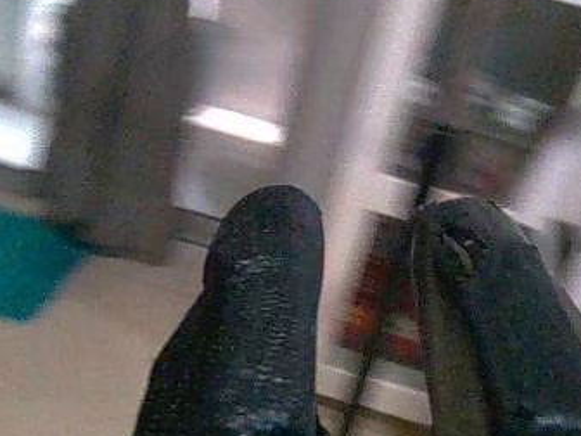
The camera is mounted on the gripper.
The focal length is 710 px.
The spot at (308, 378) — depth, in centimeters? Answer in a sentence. In camera coordinates, the spot at (308, 378) has a depth of 6.5 cm.
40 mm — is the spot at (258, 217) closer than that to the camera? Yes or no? No
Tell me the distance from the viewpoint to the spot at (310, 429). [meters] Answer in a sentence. In camera coordinates, the spot at (310, 429) has a depth of 0.062 m.
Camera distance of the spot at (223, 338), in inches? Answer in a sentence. The camera is separated from the spot at (223, 338) by 2.6 in.
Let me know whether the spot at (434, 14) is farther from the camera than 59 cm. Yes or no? Yes
